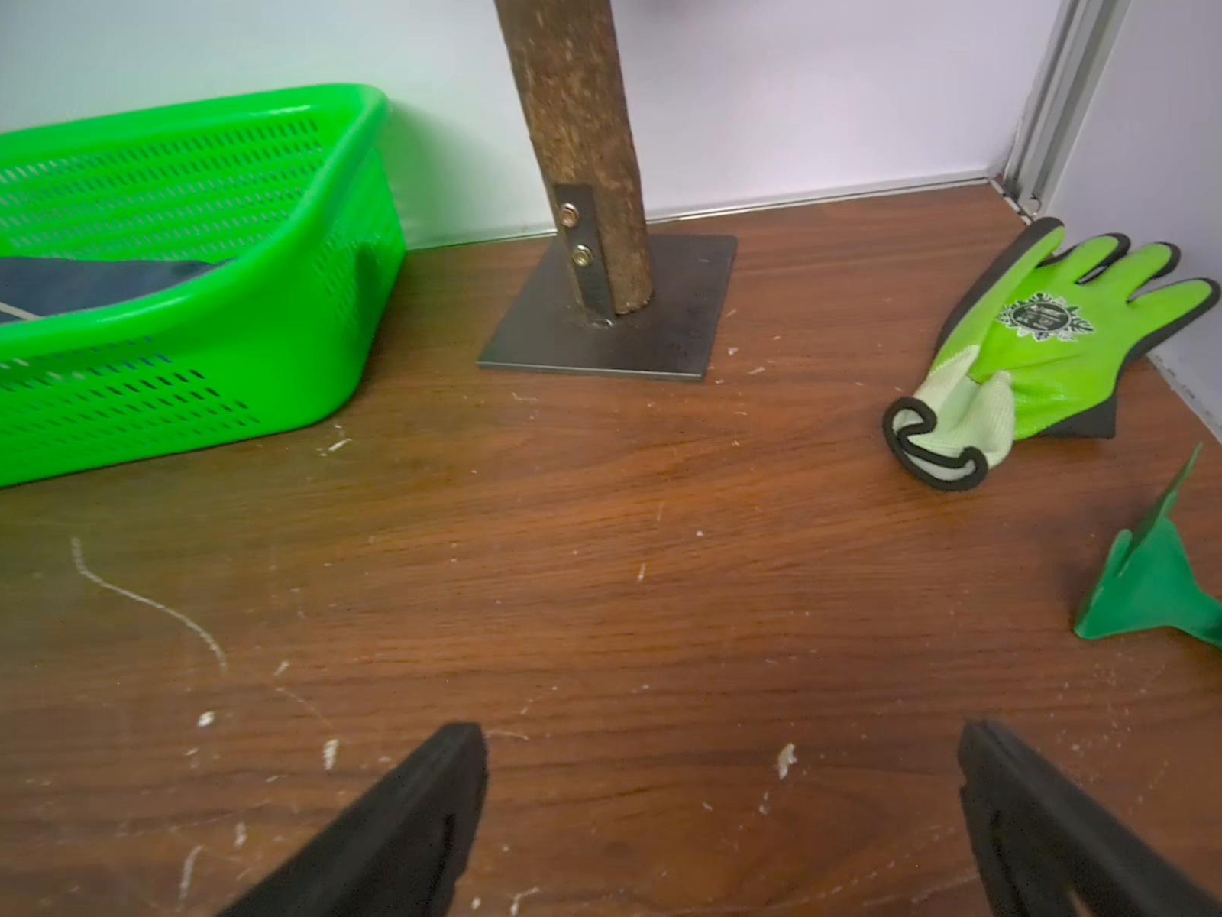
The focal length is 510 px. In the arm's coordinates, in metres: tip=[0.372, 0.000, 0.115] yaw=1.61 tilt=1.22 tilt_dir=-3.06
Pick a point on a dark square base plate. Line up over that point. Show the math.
Dark square base plate: at (690, 319)
Where the gripper would land: (720, 850)
Error right in the picture ≈ -0.008 m
Error up in the picture ≈ 0.264 m
Picture right, in the arm's axes = (cos(yaw), sin(yaw)) = (cos(1.61), sin(1.61)) = (-0.039, 0.999)
Picture up, in the arm's axes = (-sin(yaw), cos(yaw)) = (-0.999, -0.039)
Move = error right × picture right + error up × picture up = -0.008 × (-0.039, 0.999) + 0.264 × (-0.999, -0.039) = (-0.263, -0.018) m
Goal = tip + move = (0.372, 0.000) + (-0.263, -0.018) = (0.109, -0.018) m
Length of the move = √((-0.263)² + (-0.018)²) = 0.264 m
Already lined up (within 0.02 m)? 0.264 ≥ 0.02, so no
